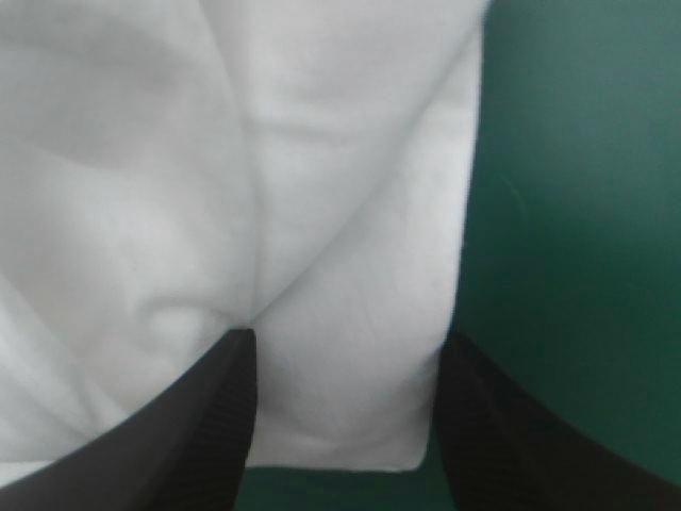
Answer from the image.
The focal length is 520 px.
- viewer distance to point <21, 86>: 11.1 centimeters.
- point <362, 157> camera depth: 10.6 centimeters.
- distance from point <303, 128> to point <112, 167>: 4.5 centimeters.
